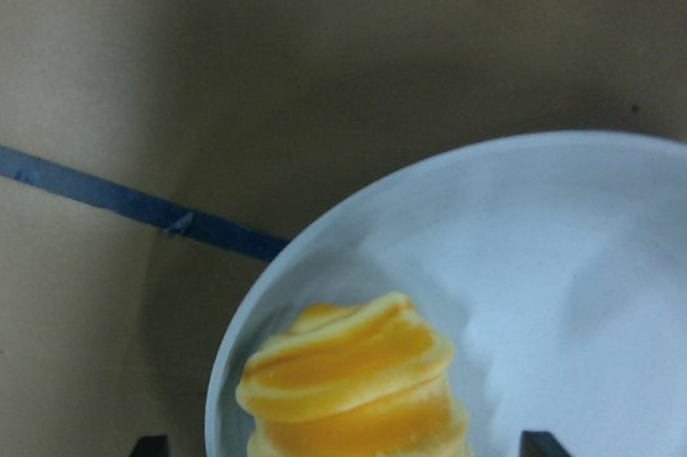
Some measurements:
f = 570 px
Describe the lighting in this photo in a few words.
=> Dim, with soft shadows
Which way, and how far, should the hand shift sideways to be centered on the plate located at column 562, row 276? In inches, please.
=> right: 3
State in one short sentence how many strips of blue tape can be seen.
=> There is one strip of blue tape.
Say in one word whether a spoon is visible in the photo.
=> No
